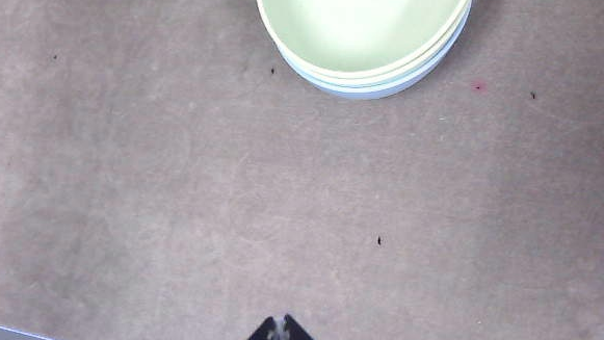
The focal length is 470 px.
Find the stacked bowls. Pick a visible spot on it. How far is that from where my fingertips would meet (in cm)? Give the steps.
Where the fingertips would meet: at (279, 328), depth ≈ 13.4 cm
Stacked bowls: at (365, 37), depth ≈ 36.5 cm
Ahead = object depth − fingertip depth = 36.5 − 13.4 = 23.1 cm
Right of the fingertips ≈ 6.7 cm
Down from the fingertips ≈ -18.2 cm
Distance = √(ahead² + right² + down²) = √(23.1² + 6.7² + (-18.2)²) = 30.2 cm
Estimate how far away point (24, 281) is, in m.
0.424
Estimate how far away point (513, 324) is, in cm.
32.1
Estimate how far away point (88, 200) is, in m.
0.417
